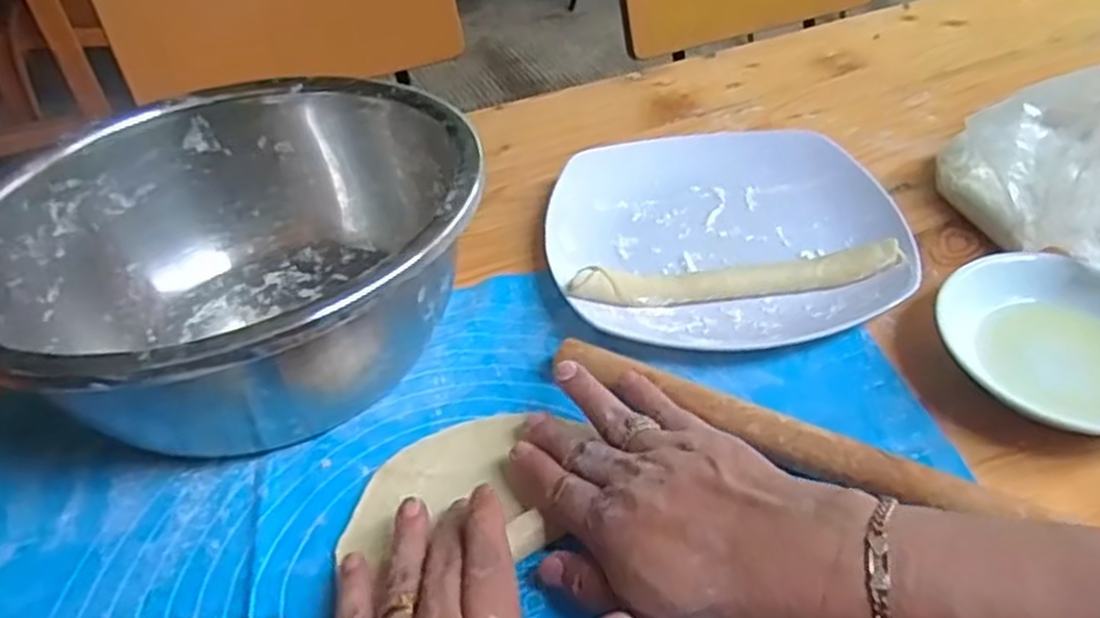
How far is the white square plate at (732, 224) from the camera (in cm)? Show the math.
Endpoints: (546, 263), (912, 231)
Physical span ≈ 25.3 cm
Apparent span = √((912 − 546)² + (263 − 231)²) = 367 px
Focal length ≈ 800 px
Distance = focal length × physical span ÷ apparent span = 800 × 25.3 ÷ 367 = 55.1 cm
